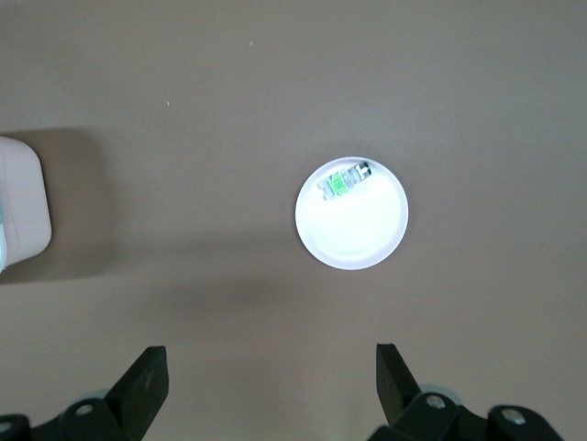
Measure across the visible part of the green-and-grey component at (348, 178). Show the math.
Actual span ≈ 8.1 cm
Endpoints: (324, 191), (370, 168)
Apparent span = √((370 - 324)² + (191 - 168)²) = 51 px
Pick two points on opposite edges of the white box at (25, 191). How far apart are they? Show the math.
Actual span ≈ 18.3 cm
Endpoints: (25, 145), (25, 258)
Apparent span = 258 - 145 = 113 px
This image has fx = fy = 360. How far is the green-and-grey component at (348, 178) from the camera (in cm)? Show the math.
Depth = focal length · actual span / apparent span = 360 · 8.1 / 51 = 57.2 cm
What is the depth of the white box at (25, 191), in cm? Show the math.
Depth = focal length · actual span / apparent span = 360 · 18.3 / 113 = 58.3 cm
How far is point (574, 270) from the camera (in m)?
0.600
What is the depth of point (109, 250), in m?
0.614
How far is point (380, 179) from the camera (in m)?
0.582
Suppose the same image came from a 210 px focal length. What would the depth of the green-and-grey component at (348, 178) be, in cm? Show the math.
Depth = focal length · actual span / apparent span = 210 · 8.1 / 51 = 33.4 cm
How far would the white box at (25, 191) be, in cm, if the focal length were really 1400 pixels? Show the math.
Depth = focal length · actual span / apparent span = 1400 · 18.3 / 113 = 226.7 cm
